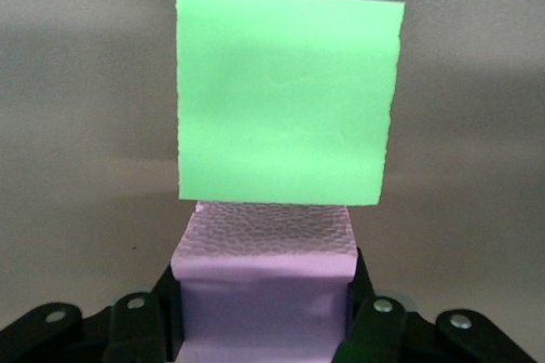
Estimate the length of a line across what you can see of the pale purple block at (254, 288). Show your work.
True span: about 5.0 cm
Endpoints: (181, 288), (351, 288)
Span in the image = 351 - 181 = 170 px
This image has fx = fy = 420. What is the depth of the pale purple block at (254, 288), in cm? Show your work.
Distance = focal length * true span / span in the image = 420 * 5.0 / 170 = 12.4 cm
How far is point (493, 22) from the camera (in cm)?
16.5
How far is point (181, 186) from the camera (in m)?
0.11
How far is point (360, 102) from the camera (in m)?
0.11
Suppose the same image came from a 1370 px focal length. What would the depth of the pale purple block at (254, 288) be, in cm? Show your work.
Distance = focal length * true span / span in the image = 1370 * 5.0 / 170 = 40.3 cm
